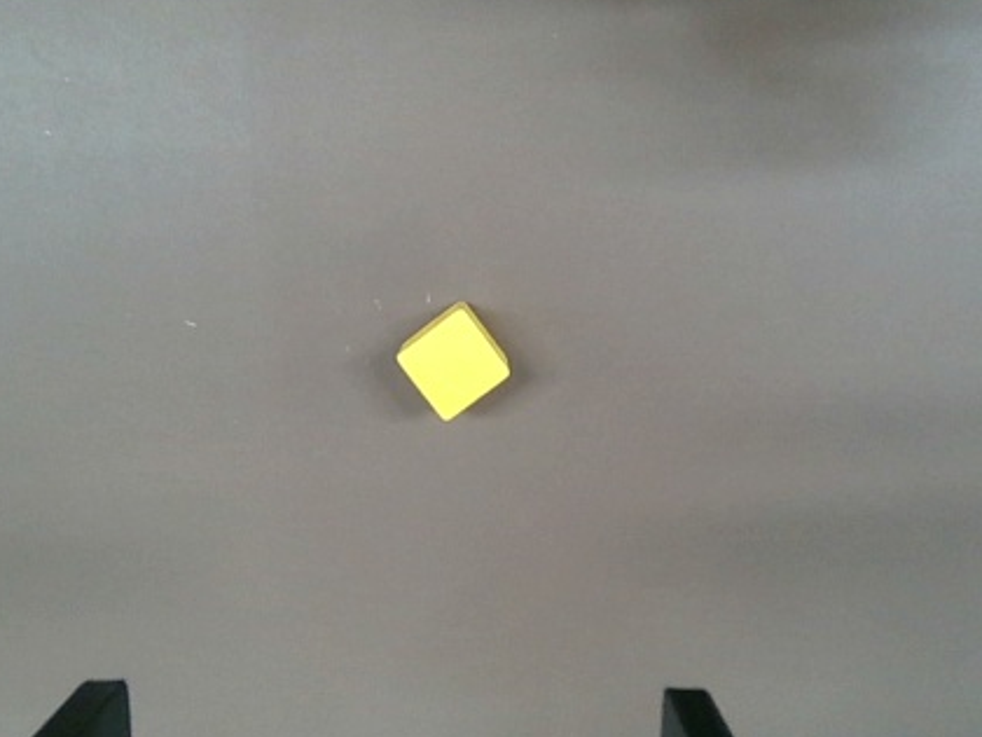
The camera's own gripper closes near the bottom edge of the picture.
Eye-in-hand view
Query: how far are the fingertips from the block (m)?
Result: Approximately 0.372 metres.
